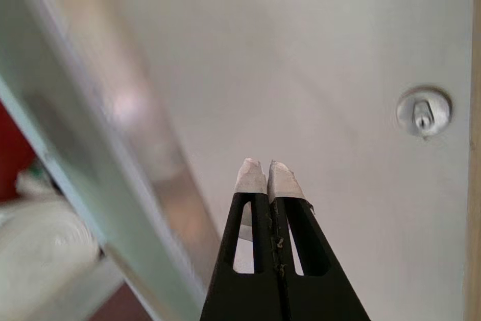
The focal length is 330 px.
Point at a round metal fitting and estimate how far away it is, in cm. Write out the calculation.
Location: (424, 112)
Opposite edges: (407, 91), (443, 130)
Apparent size = sqrt((443 - 407)^2 + (130 - 91)^2) = 53 px
Real size: about 5.7 cm
Depth = focal length * real size / apparent size = 330 * 5.7 / 53 = 35.5 cm
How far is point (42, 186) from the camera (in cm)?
68.4
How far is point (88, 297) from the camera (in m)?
0.712
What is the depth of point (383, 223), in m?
0.457
